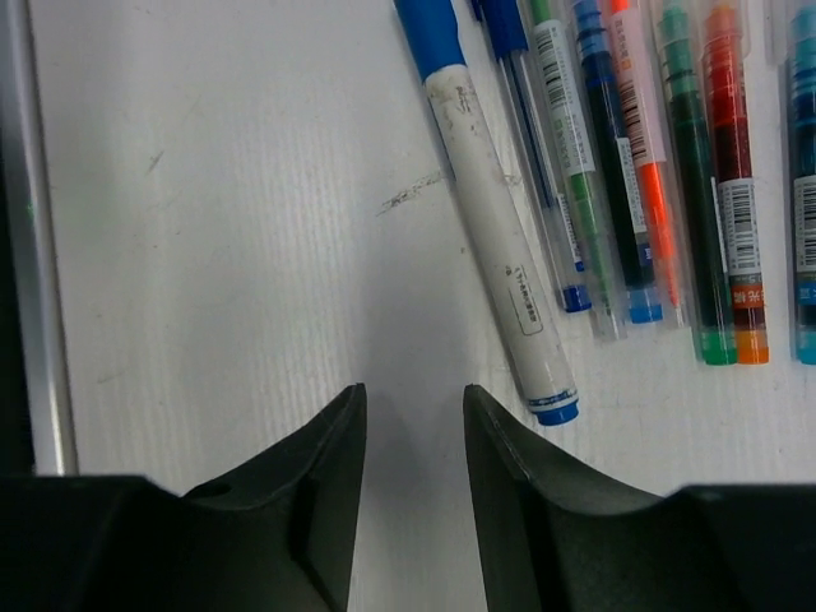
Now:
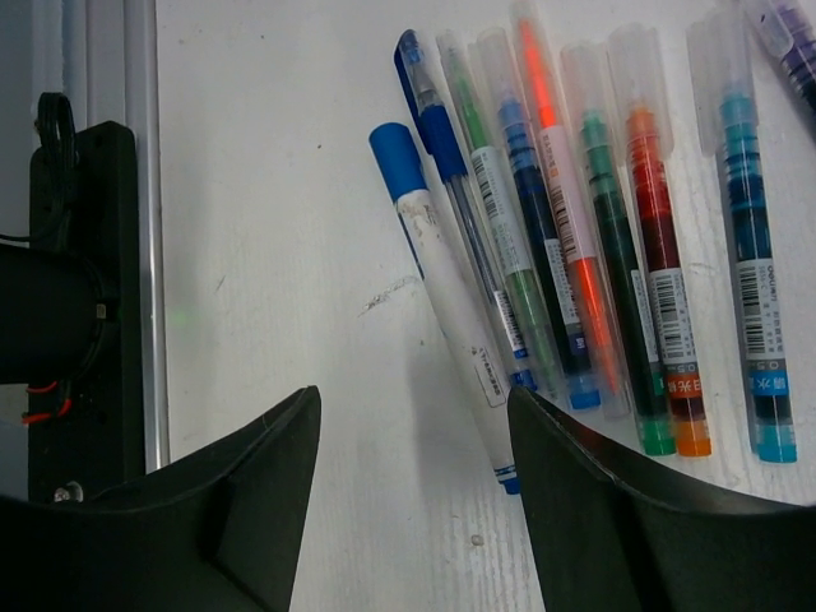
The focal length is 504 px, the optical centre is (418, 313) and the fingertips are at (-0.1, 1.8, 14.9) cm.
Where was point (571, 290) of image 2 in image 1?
[640, 196]
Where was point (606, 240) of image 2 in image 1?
[681, 144]
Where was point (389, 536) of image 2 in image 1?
[417, 478]
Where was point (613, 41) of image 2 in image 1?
out of view
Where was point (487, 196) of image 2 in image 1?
[552, 81]
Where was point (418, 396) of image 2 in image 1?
[453, 313]
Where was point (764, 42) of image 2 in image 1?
out of view
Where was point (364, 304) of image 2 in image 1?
[384, 200]
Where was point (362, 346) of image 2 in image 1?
[381, 253]
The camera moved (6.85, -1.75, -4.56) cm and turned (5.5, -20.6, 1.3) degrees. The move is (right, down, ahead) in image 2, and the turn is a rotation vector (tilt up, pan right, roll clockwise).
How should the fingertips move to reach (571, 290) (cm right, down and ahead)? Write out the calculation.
Match in image 1: (640, 196)
Lens distortion: small
Without the rotation = (640, 196) rotated by (-5.5, 20.6, -1.3) degrees = (899, 213)
Shift in x = 899 - 571 = 328 px
Pixels from centre = 899 - 418 = 481 px
Depth = (focal length * move right - pixels from centre * move ahead) / shift = (504 * 6.85 - 481 * (-4.56)) / 328 = (3452.4 - (-2193.36)) / 328 = 5645.76 / 328 = 17.2 cm
Right of the camera = (x - centre x) * depth / focal length = (571 - 418) * 17.2 / 504 = 5.2 cm
Down from the camera = (y - centre y) * depth / focal length = (290 - 313) * 17.2 / 504 = -0.8 cm
From the fingertips = (right, down, depth) - fingertips = (5.2, -0.8, 17.2) - (-0.1, 1.8, 14.9) = (5.3, -2.6, 2.3) cm
Is that point where the fingertips would close? no
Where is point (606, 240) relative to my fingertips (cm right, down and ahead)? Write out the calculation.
Match in image 1: (681, 144)
Lens distortion: small
Without the rotation = (681, 144) rotated by (-5.5, 20.6, -1.3) degrees = (959, 142)
Shift in x = 959 - 606 = 353 px
Pixels from centre = 959 - 418 = 541 px
Depth = (focal length * move right - pixels from centre * move ahead) / shift = (504 * 6.85 - 541 * (-4.56)) / 353 = (3452.4 - (-2466.96)) / 353 = 5919.36 / 353 = 16.8 cm
Right of the camera = (x - centre x) * depth / focal length = (606 - 418) * 16.8 / 504 = 6.3 cm
Down from the camera = (y - centre y) * depth / focal length = (240 - 313) * 16.8 / 504 = -2.4 cm
From the fingertips = (right, down, depth) - fingertips = (6.3, -2.4, 16.8) - (-0.1, 1.8, 14.9) = (6.4, -4.2, 1.9) cm
Is that point where the fingertips would close? no
